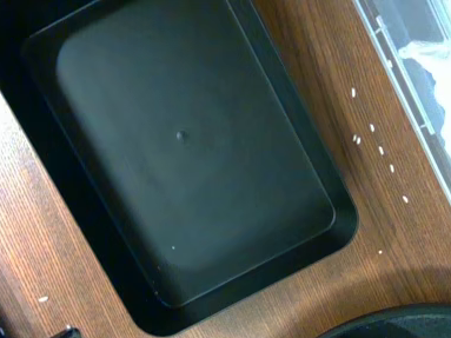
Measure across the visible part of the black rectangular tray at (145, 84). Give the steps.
True span ≈ 19.5 cm
Edges: (55, 182), (282, 65)
Span in the image = √((282 − 55)² + (182 − 65)²) = 255 px
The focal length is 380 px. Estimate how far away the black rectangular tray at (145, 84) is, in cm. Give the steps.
Distance = focal length × true span ÷ span in the image = 380 × 19.5 ÷ 255 = 29.1 cm
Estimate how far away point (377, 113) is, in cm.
31.7
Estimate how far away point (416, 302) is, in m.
0.333
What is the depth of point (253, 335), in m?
0.331
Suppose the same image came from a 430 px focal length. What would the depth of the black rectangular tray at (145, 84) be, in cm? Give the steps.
Distance = focal length × true span ÷ span in the image = 430 × 19.5 ÷ 255 = 32.9 cm
